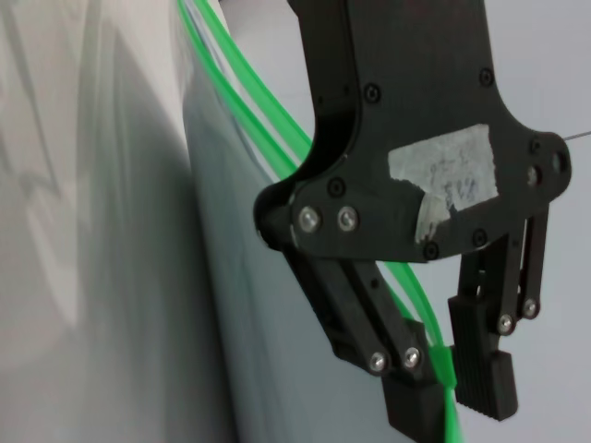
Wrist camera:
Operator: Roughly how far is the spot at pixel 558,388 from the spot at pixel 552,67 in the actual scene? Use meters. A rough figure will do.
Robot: About 0.28 meters
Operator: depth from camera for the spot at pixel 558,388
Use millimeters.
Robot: About 412 millimeters
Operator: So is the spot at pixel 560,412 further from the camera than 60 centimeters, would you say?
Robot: No
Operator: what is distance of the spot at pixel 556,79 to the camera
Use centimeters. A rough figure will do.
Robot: About 50 centimeters
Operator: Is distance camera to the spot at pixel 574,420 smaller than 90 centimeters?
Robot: Yes
